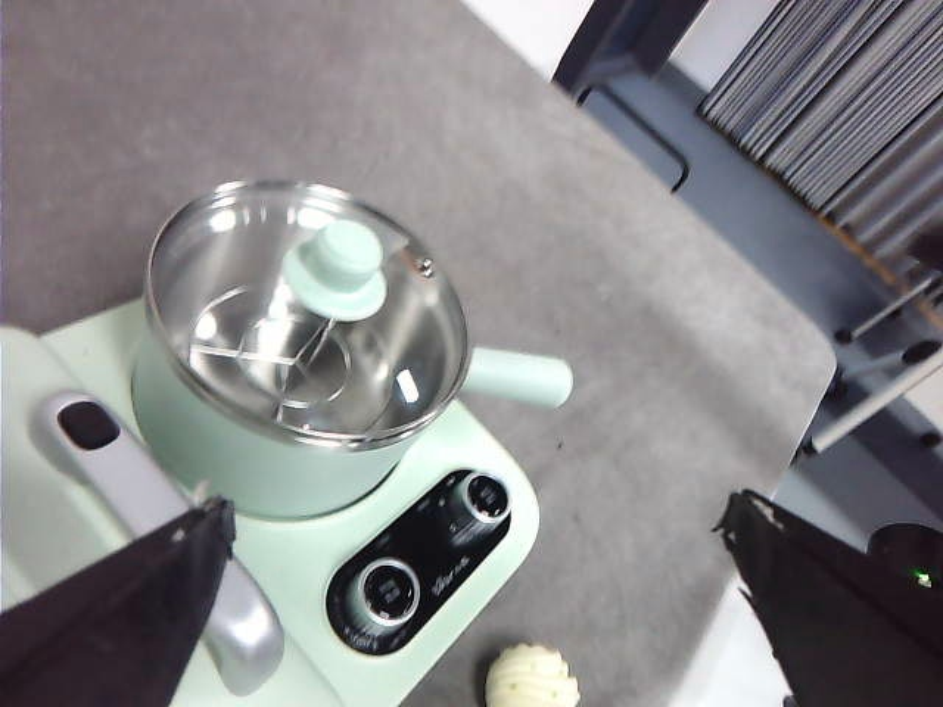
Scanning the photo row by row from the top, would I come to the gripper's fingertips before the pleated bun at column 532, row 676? Yes.
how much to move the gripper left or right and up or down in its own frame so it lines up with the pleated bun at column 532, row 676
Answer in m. It's 0.028 metres right and 0.240 metres down.
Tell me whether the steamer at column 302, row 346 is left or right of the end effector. I'm going with left.
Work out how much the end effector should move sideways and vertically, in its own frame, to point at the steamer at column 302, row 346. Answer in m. Go 0.097 metres left and 0.050 metres down.
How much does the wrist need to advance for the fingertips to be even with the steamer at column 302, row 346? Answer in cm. Roughly 22.9 centimetres.
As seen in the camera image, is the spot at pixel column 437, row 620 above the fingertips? No.
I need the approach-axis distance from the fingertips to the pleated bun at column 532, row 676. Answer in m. 0.194 metres from the fingertips.
